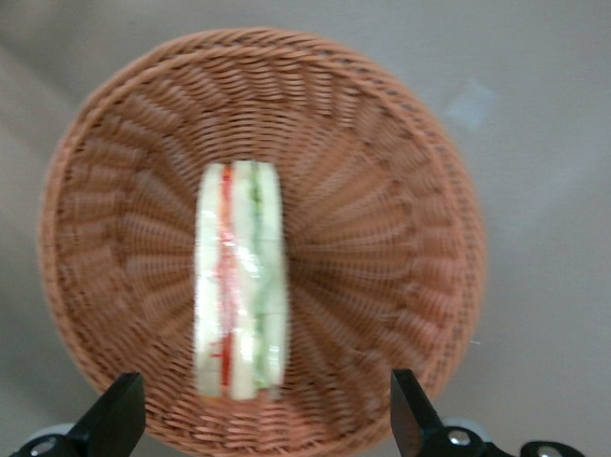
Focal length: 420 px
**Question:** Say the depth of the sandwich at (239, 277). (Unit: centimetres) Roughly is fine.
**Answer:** Approximately 23 cm.

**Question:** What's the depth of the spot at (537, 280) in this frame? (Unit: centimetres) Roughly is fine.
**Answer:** Roughly 31 cm from the viewpoint.

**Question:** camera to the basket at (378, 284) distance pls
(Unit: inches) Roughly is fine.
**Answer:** 12 in.

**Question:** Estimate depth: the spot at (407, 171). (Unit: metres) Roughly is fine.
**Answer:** The depth is 0.26 m.

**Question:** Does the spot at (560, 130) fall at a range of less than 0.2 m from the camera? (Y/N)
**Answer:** N

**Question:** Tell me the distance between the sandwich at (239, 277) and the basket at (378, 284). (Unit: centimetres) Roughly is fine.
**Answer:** Approximately 12 cm.

